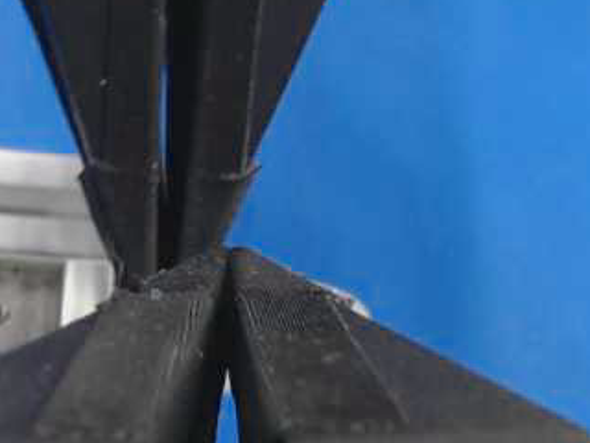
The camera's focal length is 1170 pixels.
Under 100 millimeters from the camera, point (259, 126)?
Nope
closer to camera: point (345, 13) or point (434, 268)?
In this photo, of point (345, 13) and point (434, 268), the one closer to the camera is point (434, 268).
So how far away from us is point (384, 43) in this picture?
Measured from the camera, point (384, 43) is 352 millimeters away.
Quick check: how far is point (480, 333) from point (259, 126)?
The direct distance between point (480, 333) and point (259, 126) works out to 118 millimeters.
Please tell me whether point (480, 333) or point (80, 268) is farther from the camera.
Ranking point (480, 333) and point (80, 268) by depth, the farther comes out as point (480, 333).
Let me know the depth of point (87, 248).
The distance between the camera and point (87, 248) comes out to 256 millimeters.
How much distance lies between point (80, 268) and point (345, 13), point to point?
The estimated distance from point (345, 13) to point (80, 268) is 141 millimeters.
